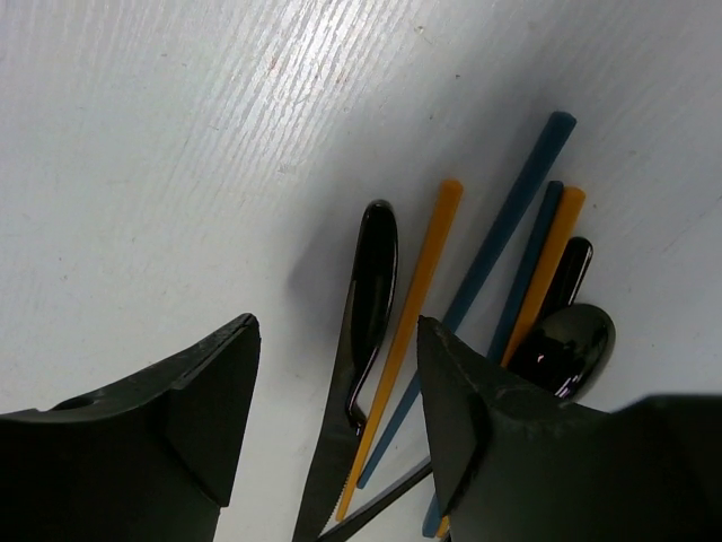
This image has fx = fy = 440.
<question>depth of the point at (430, 212)
Round it. Say it as you would aloud.</question>
<answer>fifteen centimetres</answer>
<question>Between the point at (566, 409) and the point at (267, 178), what's closest to the camera?</question>
<answer>the point at (566, 409)</answer>
<question>How far from the camera would you say the point at (606, 44) is? Round it. Say it as you would aloud.</question>
<answer>twelve centimetres</answer>
<question>Tell me which of the point at (210, 263) and the point at (196, 29) is more distant from the lens.</question>
<answer>the point at (210, 263)</answer>
